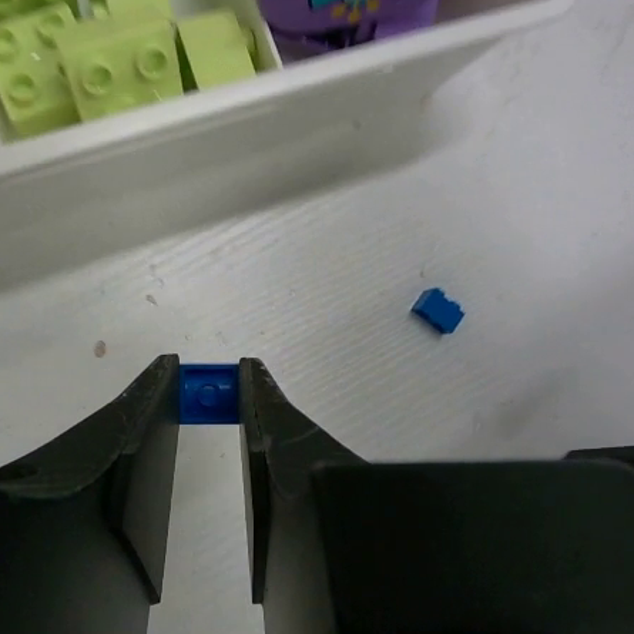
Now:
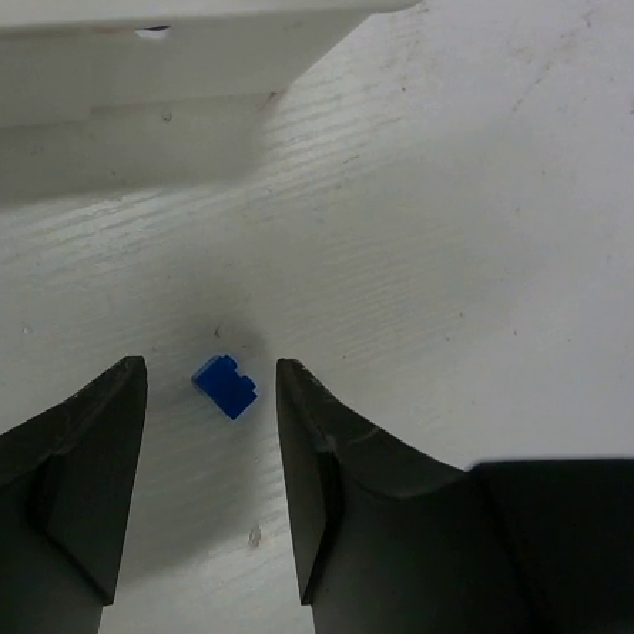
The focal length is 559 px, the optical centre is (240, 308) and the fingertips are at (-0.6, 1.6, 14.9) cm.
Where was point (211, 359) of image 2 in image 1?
[424, 293]
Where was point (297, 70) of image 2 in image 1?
[447, 76]
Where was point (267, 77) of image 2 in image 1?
[428, 85]
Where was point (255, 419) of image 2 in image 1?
[464, 332]
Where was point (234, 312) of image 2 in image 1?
[431, 258]
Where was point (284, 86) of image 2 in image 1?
[434, 88]
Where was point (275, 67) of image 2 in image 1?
[436, 78]
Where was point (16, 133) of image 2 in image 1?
[260, 156]
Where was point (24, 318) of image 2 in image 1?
[289, 284]
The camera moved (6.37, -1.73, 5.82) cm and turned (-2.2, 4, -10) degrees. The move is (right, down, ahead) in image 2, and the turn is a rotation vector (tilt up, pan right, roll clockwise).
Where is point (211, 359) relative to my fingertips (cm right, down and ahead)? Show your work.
Match in image 1: (424, 293)
Lens distortion: small
Without the rotation = (424, 293) rotated by (2.2, -4, 10) degrees = (384, 300)
Parallax in x = 384 - 211 = 173 px
Pixels from centre = 384 - 240 = 144 px
Depth = (focal length × move right - pixels from centre × move ahead) / parallax = (559 × 6.37 - 144 × 5.82) / 173 = (3560.83 - 838.08) / 173 = 2722.75 / 173 = 15.7 cm
Right of the camera = (x - centre x) × depth / focal length = (211 - 240) × 15.7 / 559 = -0.8 cm
Down from the camera = (y - centre y) × depth / focal length = (359 - 308) × 15.7 / 559 = 1.4 cm
From the fingertips = (right, down, depth) - fingertips = (-0.8, 1.4, 15.7) - (-0.6, 1.6, 14.9) = (-0.2, -0.2, 0.8) cm
Between the fingers? maybe
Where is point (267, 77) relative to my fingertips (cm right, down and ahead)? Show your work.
Match in image 1: (428, 85)
Lens distortion: small
Without the rotation = (428, 85) rotated by (2.2, -4, 10) degrees = (425, 98)
Parallax in x = 425 - 267 = 158 px
Pixels from centre = 425 - 240 = 185 px
Depth = (focal length × move right - pixels from centre × move ahead) / parallax = (559 × 6.37 - 185 × 5.82) / 158 = (3560.83 - 1076.7) / 158 = 2484.13 / 158 = 15.7 cm
Right of the camera = (x - centre x) × depth / focal length = (267 - 240) × 15.7 / 559 = 0.8 cm
Down from the camera = (y - centre y) × depth / focal length = (77 - 308) × 15.7 / 559 = -6.5 cm
From the fingertips = (right, down, depth) - fingertips = (0.8, -6.5, 15.7) - (-0.6, 1.6, 14.9) = (1.4, -8.1, 0.8) cm
Between the fingers? no
